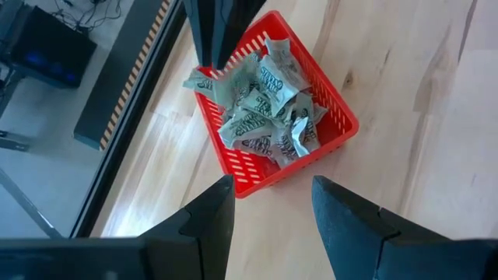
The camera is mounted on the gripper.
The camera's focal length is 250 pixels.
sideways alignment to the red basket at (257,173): 0.2 in left
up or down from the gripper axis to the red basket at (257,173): down
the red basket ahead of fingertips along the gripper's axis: 5.2 in
